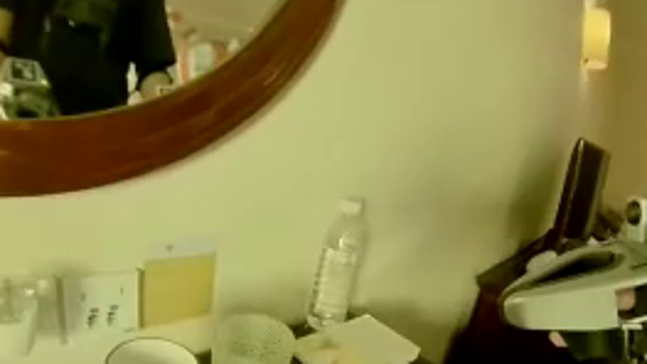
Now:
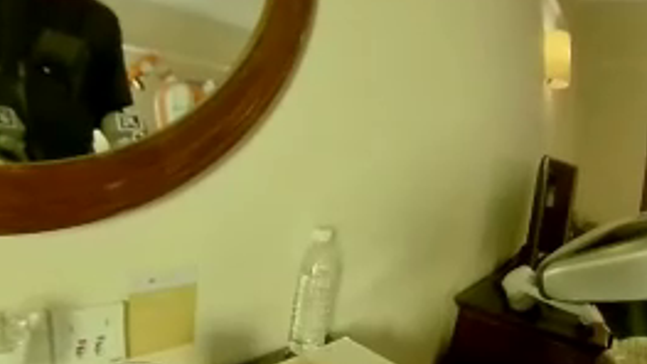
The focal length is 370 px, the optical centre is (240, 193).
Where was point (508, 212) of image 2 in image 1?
[536, 194]
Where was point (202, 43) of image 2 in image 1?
[229, 2]
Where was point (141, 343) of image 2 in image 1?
[156, 312]
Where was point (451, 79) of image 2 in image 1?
[489, 53]
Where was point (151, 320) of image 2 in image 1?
[167, 290]
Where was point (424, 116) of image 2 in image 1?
[459, 90]
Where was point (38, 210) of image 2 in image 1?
[50, 172]
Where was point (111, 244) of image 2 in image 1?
[128, 210]
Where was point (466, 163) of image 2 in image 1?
[498, 142]
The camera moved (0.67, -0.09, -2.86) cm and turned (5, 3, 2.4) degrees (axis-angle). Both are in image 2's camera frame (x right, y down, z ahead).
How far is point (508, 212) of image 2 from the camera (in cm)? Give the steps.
Same point in image 1: (536, 194)
Lens distortion: too large to triangulate
Estimated depth ≈ 142.8 cm
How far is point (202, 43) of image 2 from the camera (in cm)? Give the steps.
Same point in image 1: (229, 2)
Lens distortion: too large to triangulate
Estimated depth ≈ 45.4 cm
